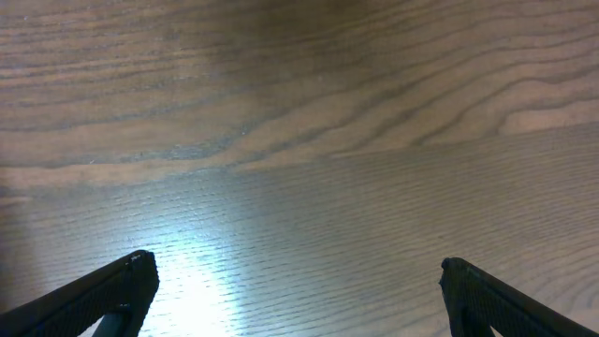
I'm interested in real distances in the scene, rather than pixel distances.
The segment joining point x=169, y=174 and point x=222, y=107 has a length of 0.063m.
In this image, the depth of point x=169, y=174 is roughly 0.222m.
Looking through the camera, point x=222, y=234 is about 0.234m away.
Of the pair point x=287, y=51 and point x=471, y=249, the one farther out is point x=471, y=249.
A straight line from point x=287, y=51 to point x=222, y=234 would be 0.146m long.
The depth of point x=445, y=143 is 0.249m.
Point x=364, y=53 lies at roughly 0.230m from the camera.
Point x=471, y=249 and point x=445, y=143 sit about 0.099m from each other.
